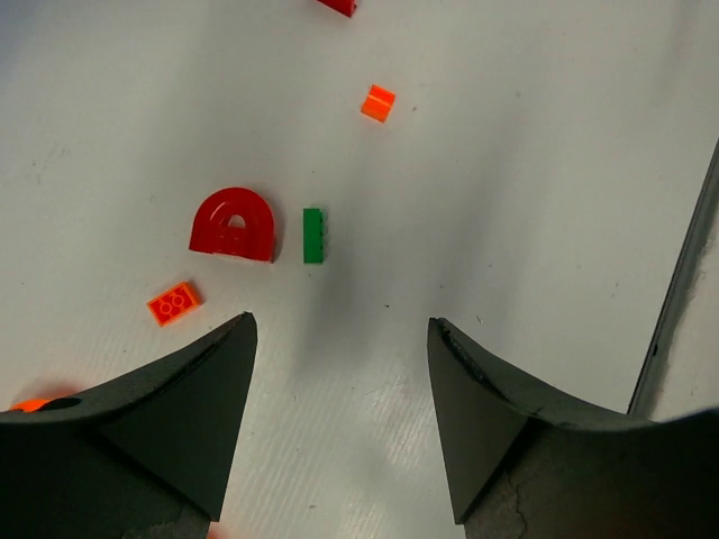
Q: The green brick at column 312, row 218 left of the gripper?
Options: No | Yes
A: Yes
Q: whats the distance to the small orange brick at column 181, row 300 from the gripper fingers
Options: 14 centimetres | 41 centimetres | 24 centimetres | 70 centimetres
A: 14 centimetres
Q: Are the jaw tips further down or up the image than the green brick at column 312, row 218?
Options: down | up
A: down
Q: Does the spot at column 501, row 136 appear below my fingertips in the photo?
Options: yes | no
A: no
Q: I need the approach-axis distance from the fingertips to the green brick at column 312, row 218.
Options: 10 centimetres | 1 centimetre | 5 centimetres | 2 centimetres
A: 10 centimetres
